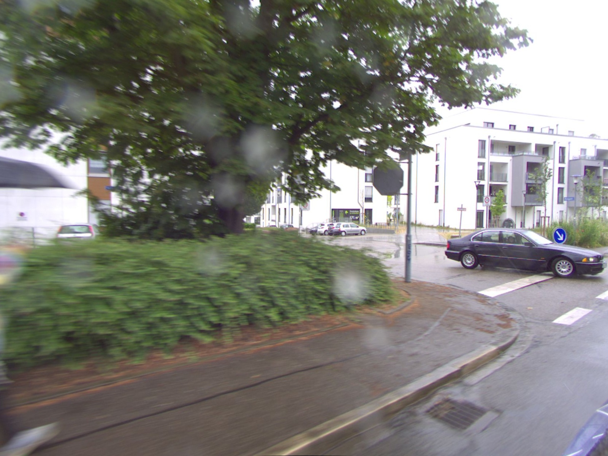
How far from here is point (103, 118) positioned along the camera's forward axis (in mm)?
4504

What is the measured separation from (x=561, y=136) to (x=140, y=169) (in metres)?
64.0

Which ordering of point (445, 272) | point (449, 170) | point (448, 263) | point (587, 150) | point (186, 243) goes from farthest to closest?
point (587, 150)
point (449, 170)
point (448, 263)
point (445, 272)
point (186, 243)

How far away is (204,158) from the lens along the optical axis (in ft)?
23.1

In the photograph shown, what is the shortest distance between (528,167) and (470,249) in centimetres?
4553

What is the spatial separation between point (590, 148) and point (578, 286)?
2434 inches

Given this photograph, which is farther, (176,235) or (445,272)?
(445,272)

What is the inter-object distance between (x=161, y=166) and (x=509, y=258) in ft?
35.8

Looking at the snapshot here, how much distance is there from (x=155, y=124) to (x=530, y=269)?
1232 cm

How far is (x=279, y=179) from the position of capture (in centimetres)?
1201

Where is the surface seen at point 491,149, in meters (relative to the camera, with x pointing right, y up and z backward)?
(25.47, 10.22, -50.95)

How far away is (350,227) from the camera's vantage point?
4127 cm

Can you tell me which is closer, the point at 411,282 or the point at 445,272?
the point at 411,282

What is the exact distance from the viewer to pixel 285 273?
5.04m

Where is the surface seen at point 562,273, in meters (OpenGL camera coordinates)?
(7.57, -1.27, -11.01)

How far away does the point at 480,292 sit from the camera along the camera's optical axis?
852 cm

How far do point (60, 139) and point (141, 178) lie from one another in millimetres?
2213

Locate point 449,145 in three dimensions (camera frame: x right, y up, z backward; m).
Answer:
(20.11, 10.99, -51.92)

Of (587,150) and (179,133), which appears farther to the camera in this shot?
(587,150)

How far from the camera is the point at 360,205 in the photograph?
2220 inches

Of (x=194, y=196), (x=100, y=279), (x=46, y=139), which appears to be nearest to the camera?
(x=100, y=279)

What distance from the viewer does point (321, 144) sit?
759 cm

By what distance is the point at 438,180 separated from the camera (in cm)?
5419
